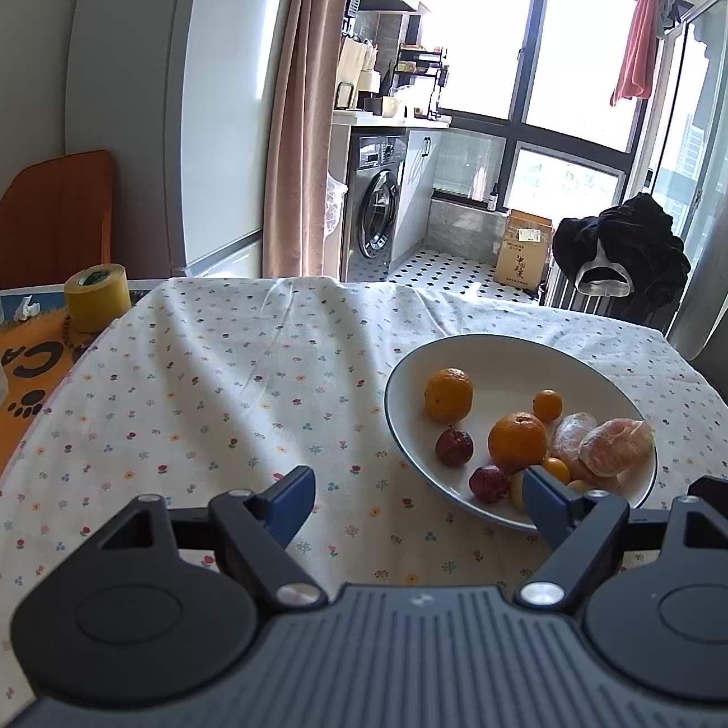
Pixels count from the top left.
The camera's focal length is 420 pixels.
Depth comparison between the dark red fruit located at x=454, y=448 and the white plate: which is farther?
the white plate
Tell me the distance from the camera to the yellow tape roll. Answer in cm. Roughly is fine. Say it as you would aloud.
thirty-four centimetres
